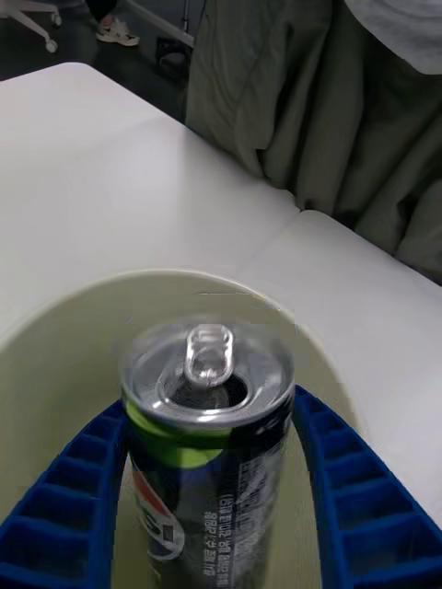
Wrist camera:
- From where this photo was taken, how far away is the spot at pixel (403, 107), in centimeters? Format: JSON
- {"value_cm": 44.0}
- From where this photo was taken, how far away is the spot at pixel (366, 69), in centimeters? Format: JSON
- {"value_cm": 43.4}
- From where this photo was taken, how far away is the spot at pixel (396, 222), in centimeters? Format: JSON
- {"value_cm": 54.8}
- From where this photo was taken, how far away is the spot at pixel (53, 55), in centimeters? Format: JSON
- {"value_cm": 235.8}
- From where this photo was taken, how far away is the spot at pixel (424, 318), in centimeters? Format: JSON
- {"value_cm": 54.6}
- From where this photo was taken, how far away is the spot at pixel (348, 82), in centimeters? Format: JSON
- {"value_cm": 43.7}
